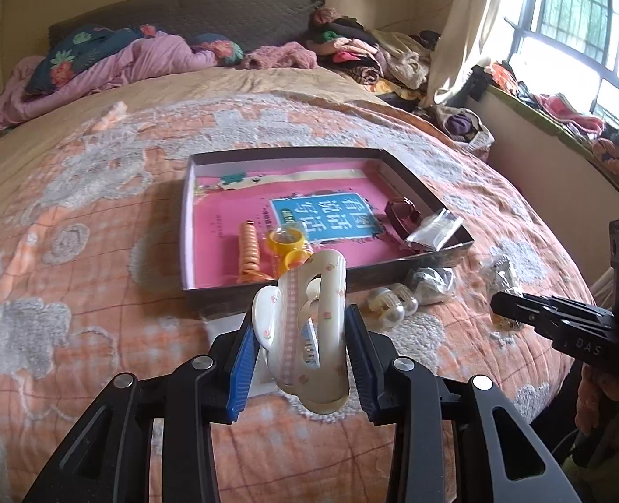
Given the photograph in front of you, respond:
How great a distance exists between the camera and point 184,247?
8.46 inches

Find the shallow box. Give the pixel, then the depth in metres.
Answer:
[223,302], 0.198 metres

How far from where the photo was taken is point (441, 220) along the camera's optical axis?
28.0cm

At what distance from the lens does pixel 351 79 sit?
138.4 cm

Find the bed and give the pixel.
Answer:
[83,240]

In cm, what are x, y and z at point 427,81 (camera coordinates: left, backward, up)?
(-79.4, -140.9, 112.5)

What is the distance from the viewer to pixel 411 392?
0.209 feet

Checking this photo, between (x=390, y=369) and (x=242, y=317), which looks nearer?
(x=390, y=369)

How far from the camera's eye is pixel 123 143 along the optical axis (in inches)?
16.32

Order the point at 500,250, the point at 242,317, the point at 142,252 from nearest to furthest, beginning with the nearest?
the point at 242,317, the point at 142,252, the point at 500,250

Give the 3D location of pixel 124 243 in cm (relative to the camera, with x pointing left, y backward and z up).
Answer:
(20.3, -24.6, 0.8)

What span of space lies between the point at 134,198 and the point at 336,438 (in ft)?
1.164

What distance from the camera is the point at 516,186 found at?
132.0 cm

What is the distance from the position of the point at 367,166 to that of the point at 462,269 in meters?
0.225

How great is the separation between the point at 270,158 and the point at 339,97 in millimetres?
630

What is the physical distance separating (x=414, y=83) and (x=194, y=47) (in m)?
1.353

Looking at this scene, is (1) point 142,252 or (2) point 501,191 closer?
(1) point 142,252

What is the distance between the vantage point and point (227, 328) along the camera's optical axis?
191mm

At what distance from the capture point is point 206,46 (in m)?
1.068
